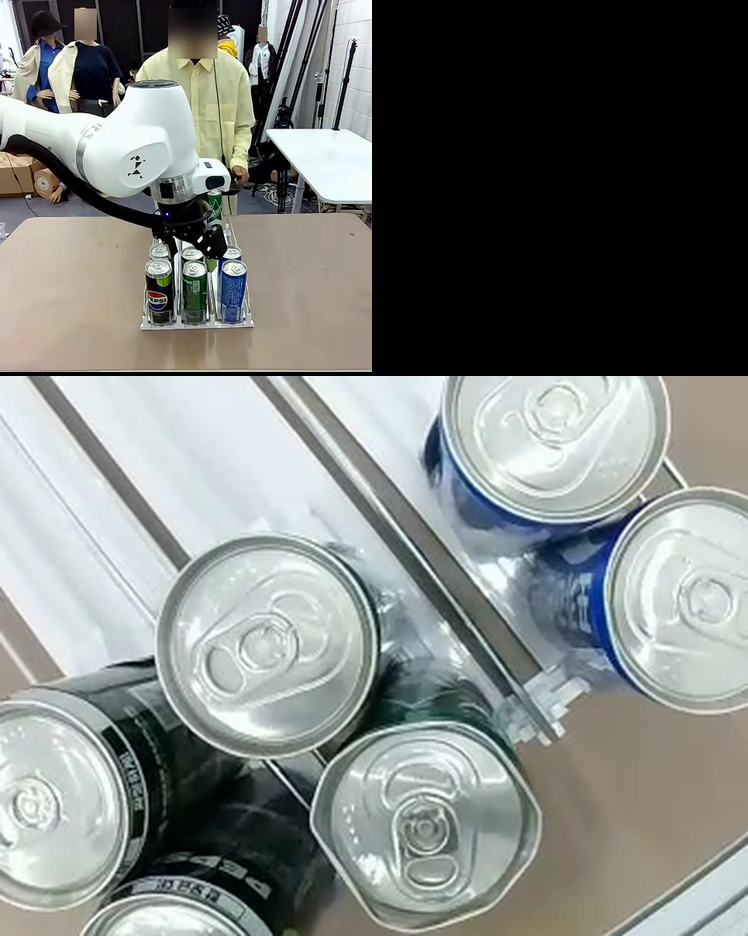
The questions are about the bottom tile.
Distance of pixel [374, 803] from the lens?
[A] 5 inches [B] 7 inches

[B]

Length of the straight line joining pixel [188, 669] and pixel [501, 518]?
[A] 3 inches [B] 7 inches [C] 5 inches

[A]

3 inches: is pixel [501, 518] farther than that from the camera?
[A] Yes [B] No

[A]

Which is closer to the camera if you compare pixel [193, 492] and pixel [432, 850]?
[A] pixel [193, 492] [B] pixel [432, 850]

[B]

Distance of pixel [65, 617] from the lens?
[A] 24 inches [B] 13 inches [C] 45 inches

[B]

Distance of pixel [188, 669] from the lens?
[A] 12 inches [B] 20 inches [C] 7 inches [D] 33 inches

[C]

